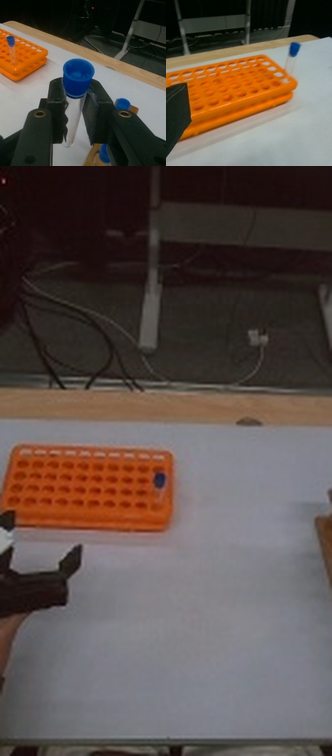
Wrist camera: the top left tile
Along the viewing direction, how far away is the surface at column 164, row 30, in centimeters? 155.6 centimeters.
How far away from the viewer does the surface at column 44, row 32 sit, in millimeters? 640 millimeters.
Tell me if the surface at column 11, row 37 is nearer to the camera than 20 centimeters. No.
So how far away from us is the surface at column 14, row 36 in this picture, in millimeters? 440 millimeters.
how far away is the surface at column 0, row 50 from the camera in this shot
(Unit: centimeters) 37.6 centimeters.
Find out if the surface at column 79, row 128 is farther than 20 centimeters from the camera Yes.
